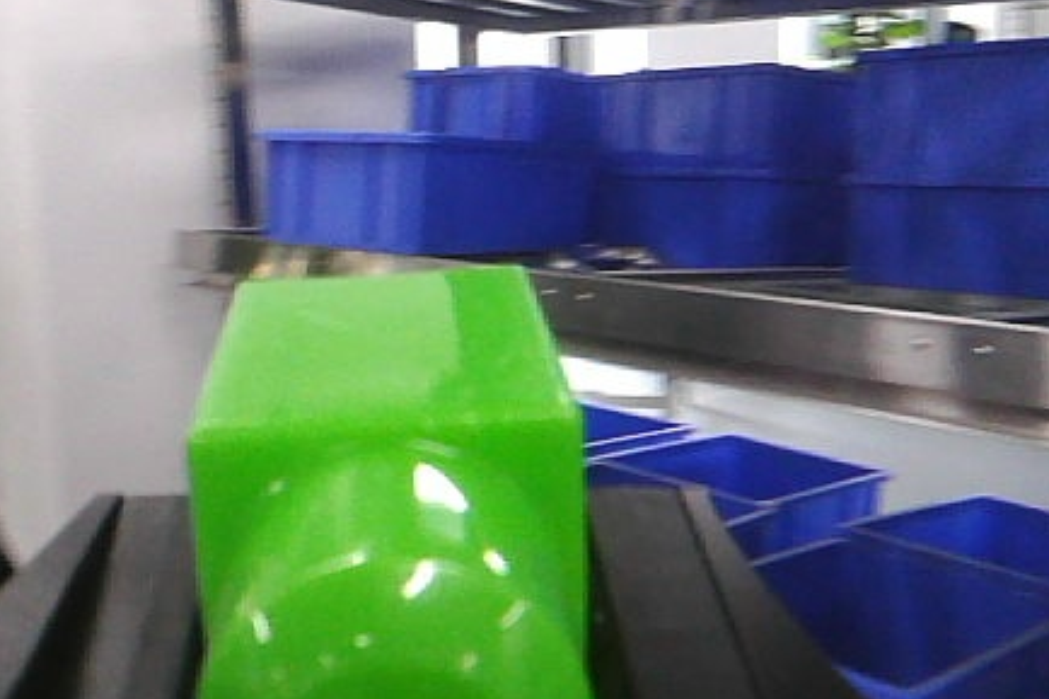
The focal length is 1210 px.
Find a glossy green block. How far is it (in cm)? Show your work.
Location: (385, 431)
Edges: (196, 570), (590, 563)
Apparent size = sqrt((590 - 196)**2 + (570 - 563)**2) = 394 px
Actual size ~ 3.0 cm
Distance = focal length * actual size / apparent size = 1210 * 3.0 / 394 = 9.2 cm
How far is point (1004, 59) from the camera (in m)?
1.562
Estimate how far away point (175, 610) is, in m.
0.099
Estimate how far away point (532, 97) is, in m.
2.102
